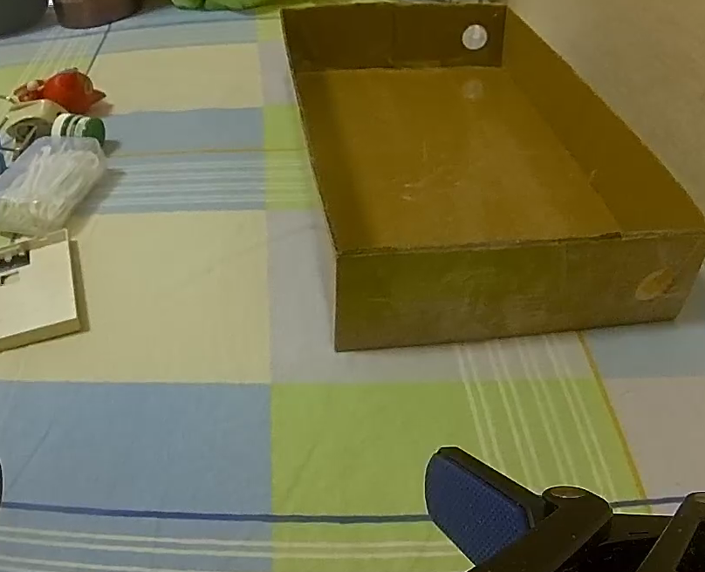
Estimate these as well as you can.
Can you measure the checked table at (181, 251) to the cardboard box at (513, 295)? Roughly 199 millimetres.
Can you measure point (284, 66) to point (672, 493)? Roughly 484 millimetres.
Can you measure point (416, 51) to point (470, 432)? Roughly 391 millimetres.
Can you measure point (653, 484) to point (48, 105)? Roughly 483 millimetres.
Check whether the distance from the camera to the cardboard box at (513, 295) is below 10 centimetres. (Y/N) N
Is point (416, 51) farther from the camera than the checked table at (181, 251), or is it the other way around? Point (416, 51) is more distant.
